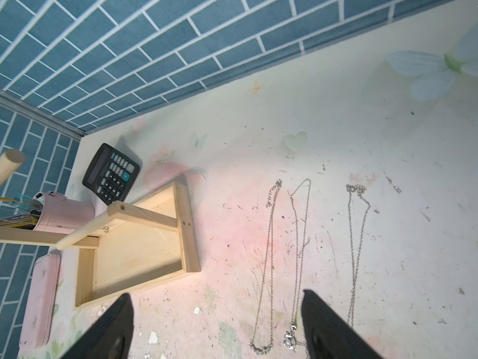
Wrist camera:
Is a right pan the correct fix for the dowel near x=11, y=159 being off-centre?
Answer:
No.
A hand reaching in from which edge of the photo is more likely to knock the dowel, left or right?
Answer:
Left.
